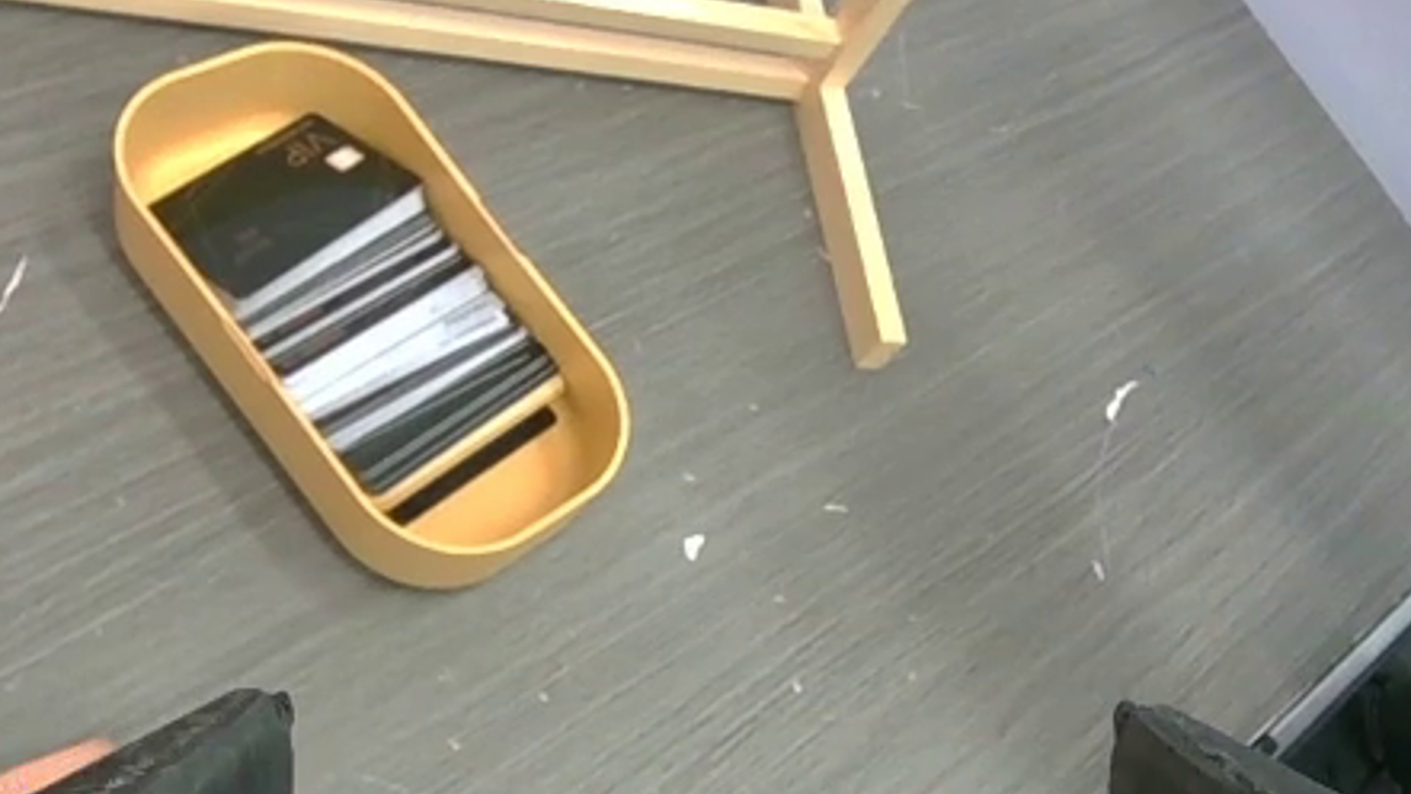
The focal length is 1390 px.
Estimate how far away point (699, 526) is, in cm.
50.8
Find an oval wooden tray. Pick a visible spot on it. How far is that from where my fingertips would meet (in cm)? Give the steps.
Where the fingertips would meet: pixel (696, 709), depth ≈ 14.9 cm
Oval wooden tray: pixel (206, 110), depth ≈ 46.1 cm
Ahead = object depth − fingertip depth = 46.1 − 14.9 = 31.2 cm
Right of the fingertips ≈ -16.9 cm
Down from the fingertips ≈ -16.3 cm
Straight-line distance = √(ahead² + right² + down²) = √(31.2² + (-16.9)² + (-16.3)²) = 39.0 cm
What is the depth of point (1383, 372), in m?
0.71
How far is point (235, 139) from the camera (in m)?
0.47
